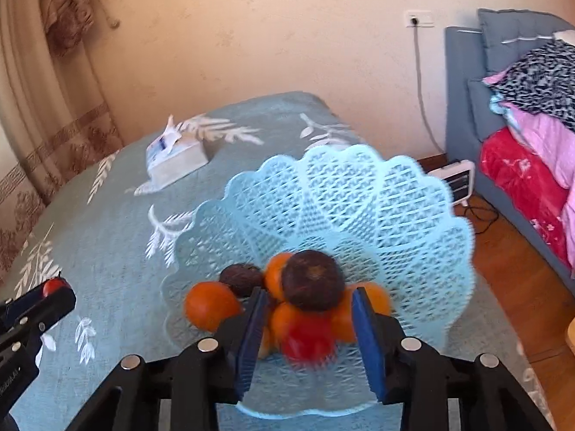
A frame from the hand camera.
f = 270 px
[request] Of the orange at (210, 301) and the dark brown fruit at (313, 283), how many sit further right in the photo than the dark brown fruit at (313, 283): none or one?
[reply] None.
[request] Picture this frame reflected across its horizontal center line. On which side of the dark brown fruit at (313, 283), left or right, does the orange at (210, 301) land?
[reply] Left.
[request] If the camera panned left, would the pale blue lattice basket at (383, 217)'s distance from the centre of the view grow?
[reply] Yes.
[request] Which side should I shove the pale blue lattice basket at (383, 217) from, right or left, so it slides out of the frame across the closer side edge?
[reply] Left.
